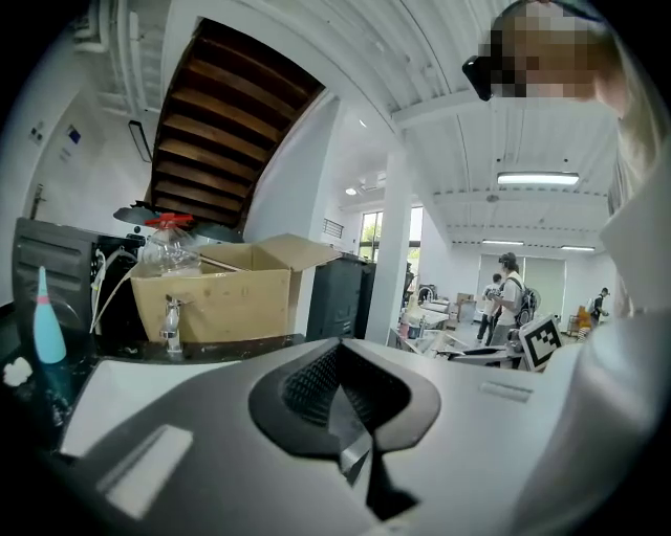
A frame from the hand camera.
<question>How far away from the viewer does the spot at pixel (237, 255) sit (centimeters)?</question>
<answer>Around 87.8 cm</answer>
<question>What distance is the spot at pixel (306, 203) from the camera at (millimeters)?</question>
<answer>Around 1008 mm</answer>
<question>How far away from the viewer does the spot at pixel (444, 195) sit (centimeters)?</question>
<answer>Around 250.4 cm</answer>
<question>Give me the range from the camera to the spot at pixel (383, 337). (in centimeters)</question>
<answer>Around 137.2 cm</answer>
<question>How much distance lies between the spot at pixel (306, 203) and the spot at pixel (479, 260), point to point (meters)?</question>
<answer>Around 6.275 m</answer>
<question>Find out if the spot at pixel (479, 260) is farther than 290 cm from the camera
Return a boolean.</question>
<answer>True</answer>
